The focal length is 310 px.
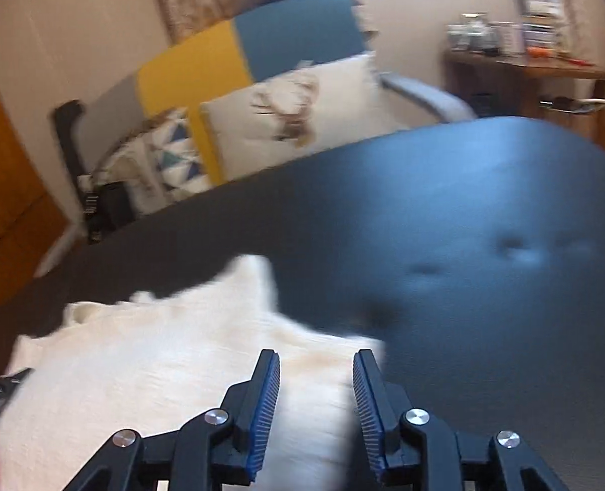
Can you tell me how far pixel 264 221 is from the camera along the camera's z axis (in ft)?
1.142

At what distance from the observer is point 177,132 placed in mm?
849

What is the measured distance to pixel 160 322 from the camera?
0.229 meters

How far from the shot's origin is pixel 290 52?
834 mm

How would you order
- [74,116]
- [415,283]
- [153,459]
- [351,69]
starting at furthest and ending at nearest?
[74,116] → [351,69] → [415,283] → [153,459]

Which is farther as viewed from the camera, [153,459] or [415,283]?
[415,283]

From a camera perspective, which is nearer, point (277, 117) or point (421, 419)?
point (421, 419)

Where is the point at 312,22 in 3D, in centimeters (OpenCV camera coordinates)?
(2.2, -72.0, 80.2)

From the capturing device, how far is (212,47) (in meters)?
0.838

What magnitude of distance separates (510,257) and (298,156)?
2.293 ft

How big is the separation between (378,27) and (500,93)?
1.752 ft

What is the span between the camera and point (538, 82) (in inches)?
25.60

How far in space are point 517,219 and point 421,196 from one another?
0.099 metres

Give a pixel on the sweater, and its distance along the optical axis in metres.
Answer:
(146, 377), 0.184 metres

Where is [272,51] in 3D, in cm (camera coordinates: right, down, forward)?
(-10.0, -61.8, 83.5)

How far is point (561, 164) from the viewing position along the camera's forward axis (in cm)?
25.9

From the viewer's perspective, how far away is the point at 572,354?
0.400 ft

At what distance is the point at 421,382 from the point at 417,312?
0.051m
